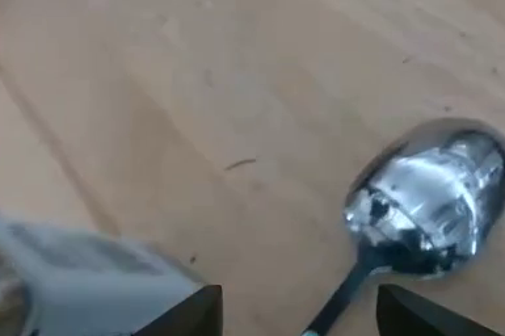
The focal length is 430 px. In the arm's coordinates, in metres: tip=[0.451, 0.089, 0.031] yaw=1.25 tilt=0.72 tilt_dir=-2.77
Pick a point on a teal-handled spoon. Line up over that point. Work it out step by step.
Teal-handled spoon: pixel (429, 205)
Going straight down, the gripper lands at: (329, 300)
Error right in the image ≈ 0.032 m
Error up in the image ≈ 0.025 m
Image right, in the arm's axes = (cos(yaw), sin(yaw)) = (cos(1.25), sin(1.25)) = (0.315, 0.949)
Image up, in the arm's axes = (-sin(yaw), cos(yaw)) = (-0.949, 0.315)
Move = error right × image right + error up × image up = 0.032 × (0.315, 0.949) + 0.025 × (-0.949, 0.315) = (-0.014, 0.038) m
Goal = tip + move = (0.451, 0.089) + (-0.014, 0.038) = (0.437, 0.127) m
Distance to move = √((-0.014)² + 0.038²) = 0.040 m
Lined up to begin with (within 0.02 m)? 0.040 ≥ 0.02, so no
